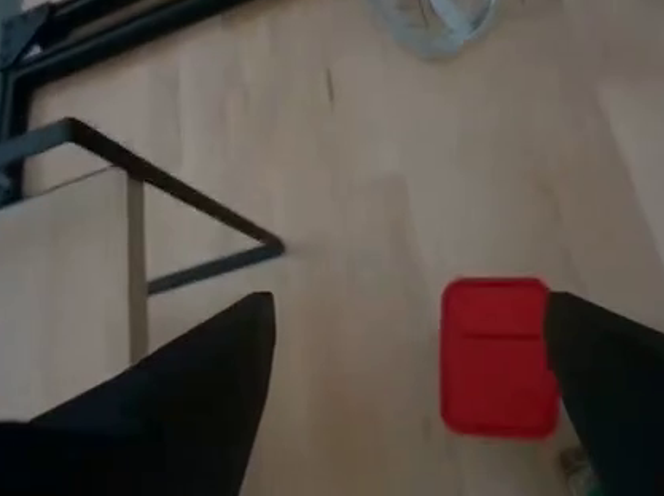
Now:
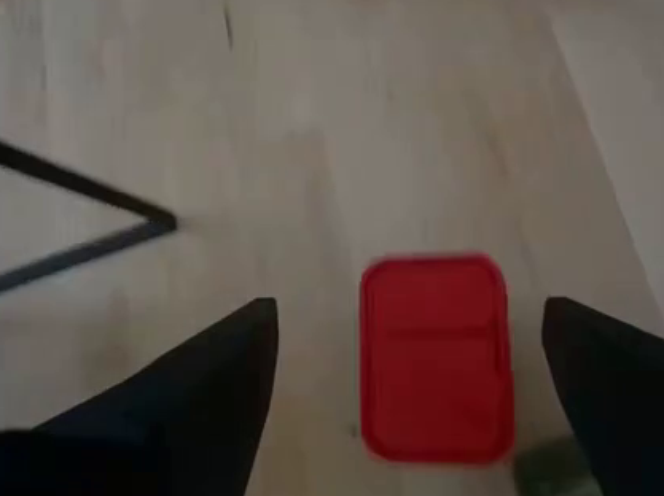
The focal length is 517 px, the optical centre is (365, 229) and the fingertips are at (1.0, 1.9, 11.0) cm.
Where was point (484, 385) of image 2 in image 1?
[537, 377]
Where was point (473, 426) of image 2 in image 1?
[527, 409]
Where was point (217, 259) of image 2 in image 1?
[318, 277]
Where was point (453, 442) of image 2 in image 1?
[511, 420]
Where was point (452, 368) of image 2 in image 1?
[512, 363]
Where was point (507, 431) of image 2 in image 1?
[553, 415]
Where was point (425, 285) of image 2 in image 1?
[492, 298]
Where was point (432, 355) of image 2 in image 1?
[497, 352]
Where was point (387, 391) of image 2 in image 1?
[462, 379]
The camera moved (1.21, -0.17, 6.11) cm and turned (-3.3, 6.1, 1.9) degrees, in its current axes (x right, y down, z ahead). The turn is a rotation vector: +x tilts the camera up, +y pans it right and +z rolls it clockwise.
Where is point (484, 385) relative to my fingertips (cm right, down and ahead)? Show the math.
In image 1: (537, 377)
Lens distortion: small
With the camera's turn undone = (537, 377) rotated by (3.3, -6.1, -1.9) degrees = (480, 337)
Shift in y = 337 − 385 = -48 px
Pixels from centre = 337 − 229 = 108 px
Depth = (focal length × move down − pixels from centre × move ahead) ÷ shift = (517 × (-0.17) − 108 × 6.11) ÷ (-48) = (-87.89 − 659.88) ÷ (-48) = -747.77 ÷ (-48) = 15.6 cm
Right of the camera = (x − centre x) × depth ÷ focal length = (484 − 365) × 15.6 ÷ 517 = 3.6 cm
Down from the camera = (y − centre y) × depth ÷ focal length = (385 − 229) × 15.6 ÷ 517 = 4.7 cm
Offset = (right, down, depth) − fingertips = (3.6, 4.7, 15.6) − (1.0, 1.9, 11.0) = (2.6, 2.8, 4.6) cm
Would the fingertips close on that exact spot? no
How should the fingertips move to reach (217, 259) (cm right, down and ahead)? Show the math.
In image 1: (318, 277)
Lens distortion: small
With the camera's turn undone = (318, 277) rotated by (3.3, -6.1, -1.9) degrees = (263, 250)
Shift in x = 263 − 217 = 46 px
Pixels from centre = 263 − 365 = -102 px
Depth = (focal length × move right − pixels from centre × move ahead) ÷ shift = (517 × 1.21 − (-102) × 6.11) ÷ 46 = (625.57 − (-623.22)) ÷ 46 = 1248.79 ÷ 46 = 27.1 cm
Right of the camera = (x − centre x) × depth ÷ focal length = (217 − 365) × 27.1 ÷ 517 = -7.8 cm
Down from the camera = (y − centre y) × depth ÷ focal length = (259 − 229) × 27.1 ÷ 517 = 1.6 cm
Offset = (right, down, depth) − fingertips = (-7.8, 1.6, 27.1) − (1.0, 1.9, 11.0) = (-8.8, -0.3, 16.1) cm
Would the fingertips close on that exact spot? no
